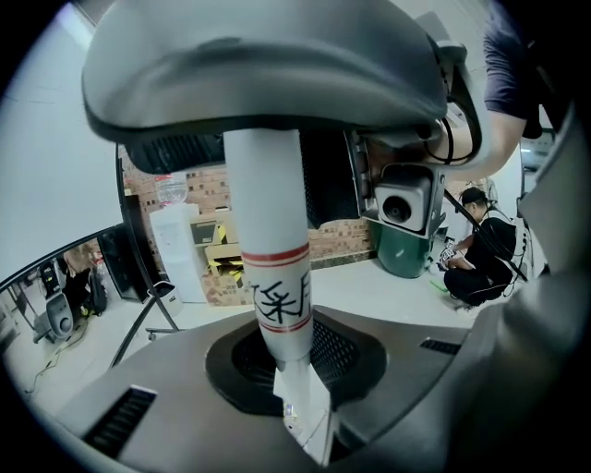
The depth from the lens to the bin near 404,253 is 108.1 cm.
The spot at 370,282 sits 123.1 cm from the camera.
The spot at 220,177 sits 112.3 cm from the camera.
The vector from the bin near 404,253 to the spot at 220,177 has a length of 183.0 cm.
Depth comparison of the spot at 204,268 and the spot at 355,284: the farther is the spot at 355,284.
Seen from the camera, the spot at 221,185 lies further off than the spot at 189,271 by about 21.8 cm.
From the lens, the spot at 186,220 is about 87.1 cm away.
